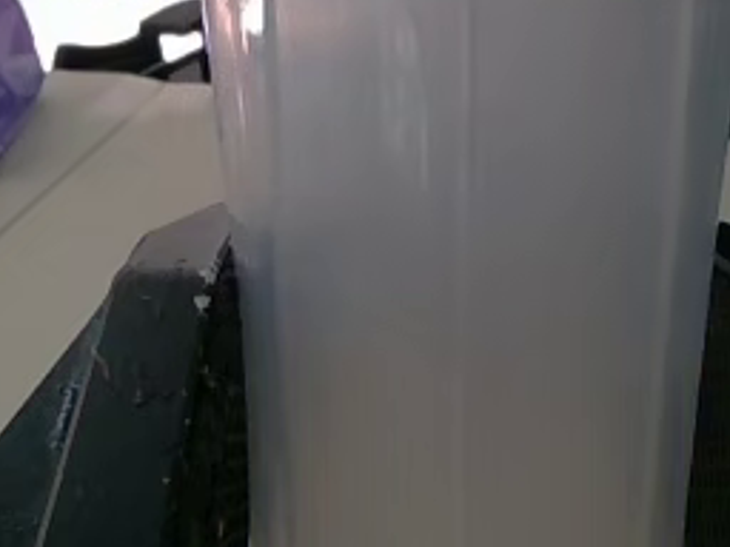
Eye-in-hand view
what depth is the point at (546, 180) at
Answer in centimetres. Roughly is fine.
approx. 7 centimetres
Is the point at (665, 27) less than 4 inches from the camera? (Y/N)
Y
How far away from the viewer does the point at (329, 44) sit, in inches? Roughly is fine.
approx. 3 inches
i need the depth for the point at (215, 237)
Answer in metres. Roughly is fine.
approx. 0.09 metres
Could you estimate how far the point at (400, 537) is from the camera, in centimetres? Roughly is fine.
approx. 8 centimetres
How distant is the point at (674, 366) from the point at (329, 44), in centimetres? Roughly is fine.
approx. 3 centimetres
